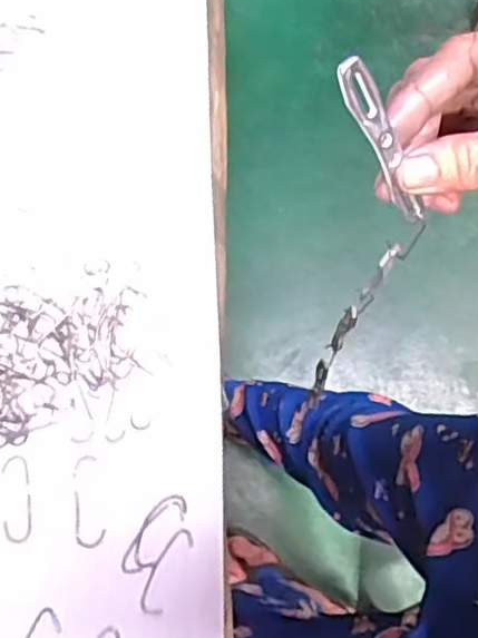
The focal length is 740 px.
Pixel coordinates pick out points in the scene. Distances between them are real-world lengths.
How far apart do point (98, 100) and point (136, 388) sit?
0.19 meters

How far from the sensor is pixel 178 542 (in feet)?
1.30

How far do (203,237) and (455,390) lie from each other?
33.74 inches

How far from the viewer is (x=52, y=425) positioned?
16.46 inches

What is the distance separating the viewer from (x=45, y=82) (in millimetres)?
471

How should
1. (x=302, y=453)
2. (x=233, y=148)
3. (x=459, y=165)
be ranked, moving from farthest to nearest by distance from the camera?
(x=233, y=148), (x=302, y=453), (x=459, y=165)

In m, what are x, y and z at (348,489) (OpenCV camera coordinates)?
(0.109, 0.166, 0.752)

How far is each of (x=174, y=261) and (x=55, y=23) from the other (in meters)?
0.19

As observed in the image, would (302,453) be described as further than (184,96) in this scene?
Yes

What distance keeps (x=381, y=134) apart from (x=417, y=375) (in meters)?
1.01

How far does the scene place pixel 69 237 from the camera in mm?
446

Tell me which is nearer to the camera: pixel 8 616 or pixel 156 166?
pixel 8 616

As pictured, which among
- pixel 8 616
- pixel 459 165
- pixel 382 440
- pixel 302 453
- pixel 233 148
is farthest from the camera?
pixel 233 148

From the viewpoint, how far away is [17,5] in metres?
0.48

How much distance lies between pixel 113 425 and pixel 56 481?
40 mm

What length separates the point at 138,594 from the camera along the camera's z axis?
394 mm

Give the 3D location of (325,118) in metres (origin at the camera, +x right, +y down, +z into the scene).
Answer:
(0.163, -0.377, 1.349)

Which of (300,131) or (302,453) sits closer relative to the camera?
(302,453)

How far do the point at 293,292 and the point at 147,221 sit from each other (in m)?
0.82

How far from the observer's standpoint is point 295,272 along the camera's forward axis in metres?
1.26

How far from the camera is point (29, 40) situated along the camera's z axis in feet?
1.57

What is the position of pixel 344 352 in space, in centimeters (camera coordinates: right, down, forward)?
(17.1, 5.2, 119.9)

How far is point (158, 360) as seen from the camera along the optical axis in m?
0.42
